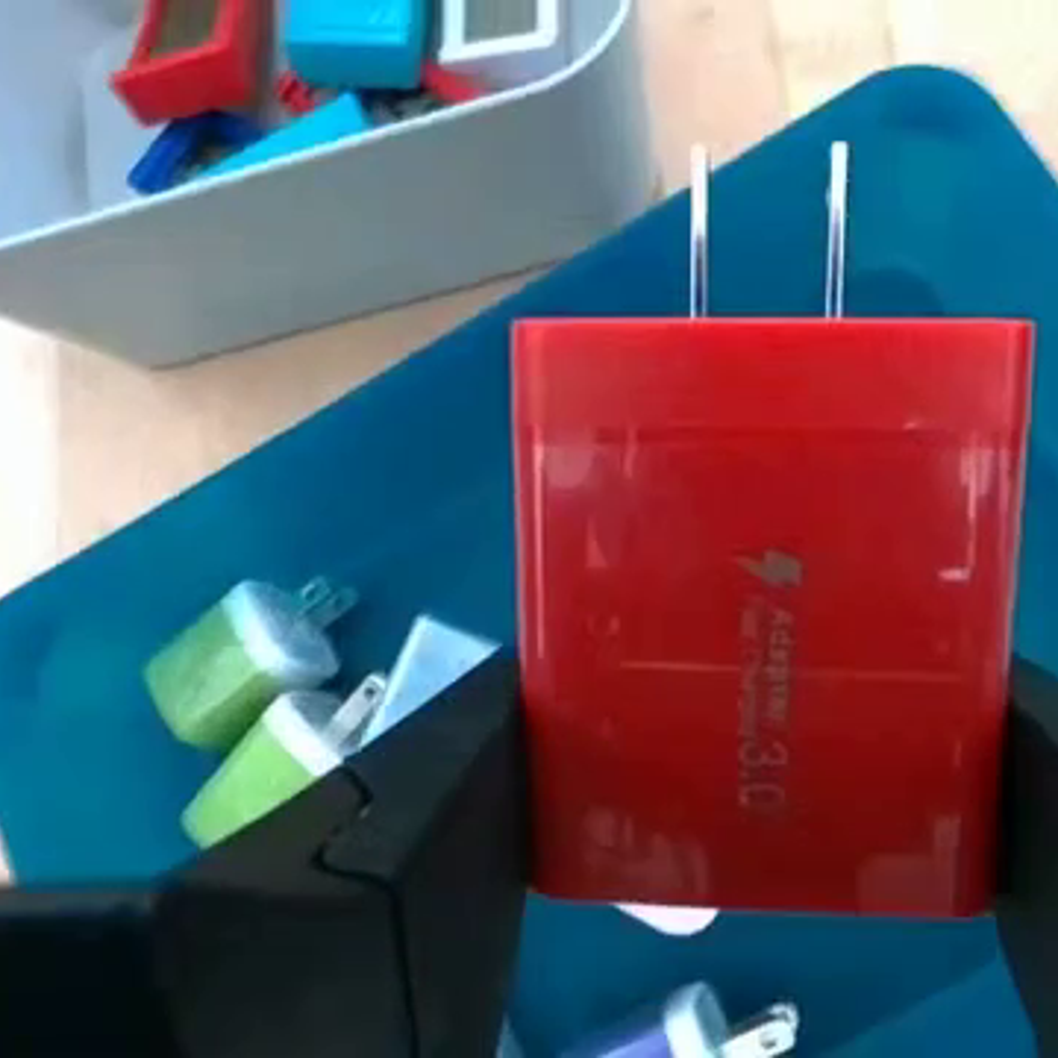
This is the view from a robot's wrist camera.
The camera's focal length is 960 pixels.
**With columns numbered from the right edge, is the column shift that would bring the red plastic plug-in charger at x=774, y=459 to the centre negative or positive?**
Positive

**Sorting detections by x descending, would the red plastic plug-in charger come after or before an object sitting exactly at the image centre?**
Before

